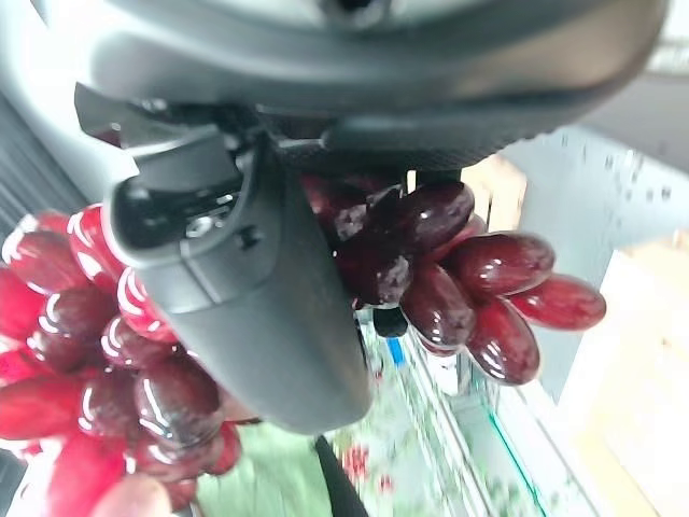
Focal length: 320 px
1. what is distance of the point at (144, 297) to the camera
(Unit: meters) Roughly is fine. Tell me briefly.
0.08 m.
2. Compare the depth of the point at (244, 302) and the point at (479, 220). Which is farther? Tell me briefly.
the point at (479, 220)
3. Give me the range from the camera to the point at (538, 101). (Unit: meters) Roughly is fine. Tell me briefly.
Close to 0.05 m.
4. Tell me how far it is between the point at (244, 302) and the point at (144, 297). (Unit: meters) Roughly is fine. Tell me briefly.
My estimate is 0.04 m.
5. Tell me the distance between the camera and the point at (483, 66). (Unit: meters) Roughly is fine. Tell me briefly.
I'd say 0.04 m.
